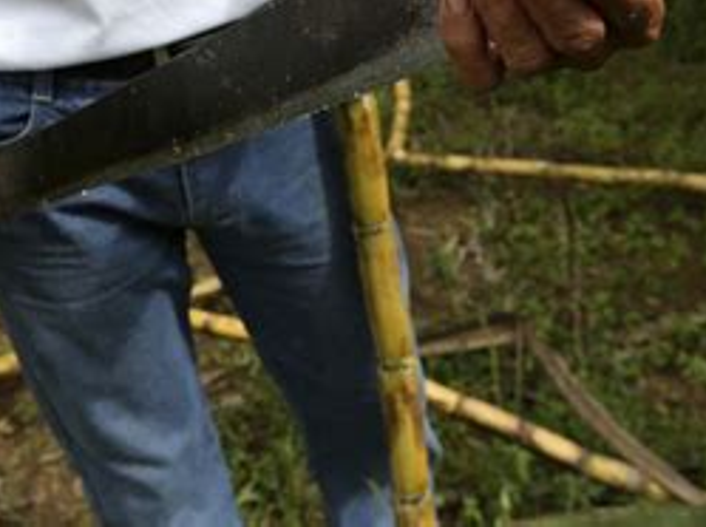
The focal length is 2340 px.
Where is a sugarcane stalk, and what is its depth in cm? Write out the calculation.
Position in the image: (486, 423)
Edge pixels: (191, 315), (667, 497)
Size in pixels = sqrt((667 - 191)^2 + (497 - 315)^2) = 510 px
Real size: about 45.9 cm
Distance = focal length * real size / size in pixels = 2340 * 45.9 / 510 = 210.6 cm
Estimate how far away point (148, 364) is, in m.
1.647
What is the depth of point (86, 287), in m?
1.600
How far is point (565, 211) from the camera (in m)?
2.552
